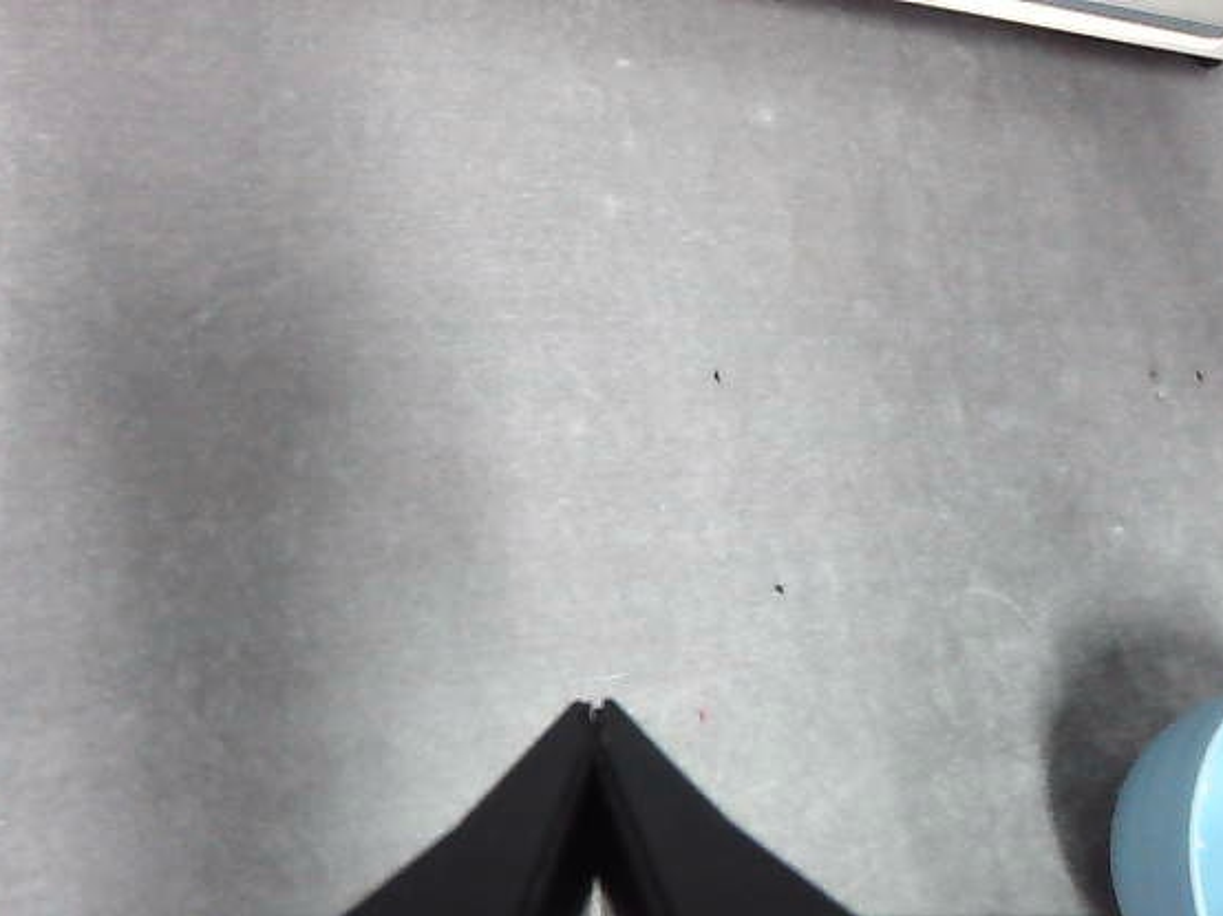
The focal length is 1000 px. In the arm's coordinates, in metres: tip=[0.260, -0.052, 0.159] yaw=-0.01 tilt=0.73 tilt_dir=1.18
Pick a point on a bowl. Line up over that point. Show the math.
Bowl: at (1177, 833)
Going straight down, the gripper lands at: (422, 794)
Gap right in the image ≈ 0.205 m
Gap up in the image ≈ -0.012 m
Image right, in the arm's axes = (cos(yaw), sin(yaw)) = (cos(-0.01), sin(-0.01)) = (1.000, -0.010)
Image up, in the arm's axes = (-sin(yaw), cos(yaw)) = (0.010, 1.000)
Move = gap right × image right + gap up × image up = 0.205 × (1.000, -0.010) + (-0.012) × (0.010, 1.000) = (0.205, -0.014) m
New position = tip + move = (0.260, -0.052) + (0.205, -0.014) = (0.465, -0.066) m
Length of the move = √(0.205² + (-0.014)²) = 0.205 m
Lined up before the move (within 0.02 m)? 0.205 ≥ 0.02, so no
